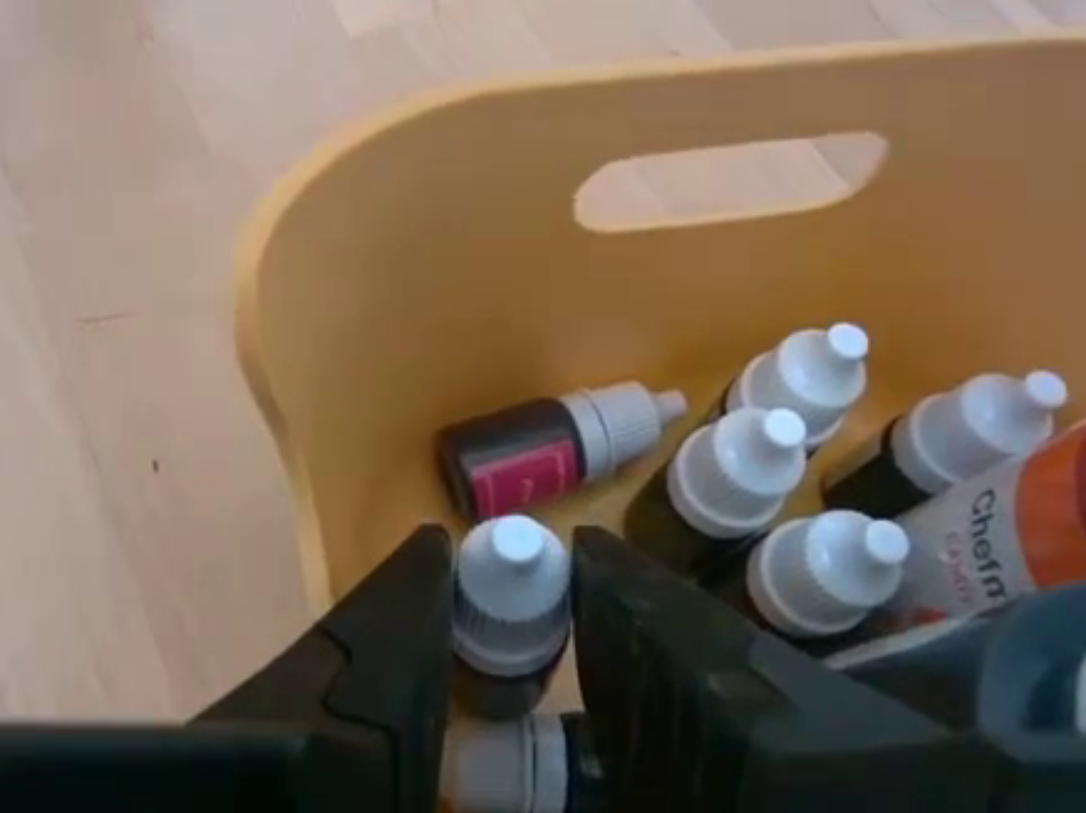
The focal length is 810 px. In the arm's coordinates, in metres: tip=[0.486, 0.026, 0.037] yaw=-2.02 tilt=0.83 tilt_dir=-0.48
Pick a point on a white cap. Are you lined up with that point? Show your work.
White cap: pixel (512, 596)
Where the gripper would land, going straight down: (510, 586)
Offset right in the image ≈ -0.001 m
Offset up in the image ≈ -0.005 m
Image right, in the arm's axes = (cos(yaw), sin(yaw)) = (cos(-2.02), sin(-2.02)) = (-0.434, -0.901)
Image up, in the arm's axes = (-sin(yaw), cos(yaw)) = (0.901, -0.434)
Move = offset right × image right + offset up × image up = -0.001 × (-0.434, -0.901) + (-0.005) × (0.901, -0.434) = (-0.004, 0.003) m
Target = tip + move = (0.486, 0.026) + (-0.004, 0.003) = (0.482, 0.029) m
Length of the move = √((-0.004)² + 0.003²) = 0.005 m
Lined up (within 0.02 m)? 0.005 < 0.02, so yes
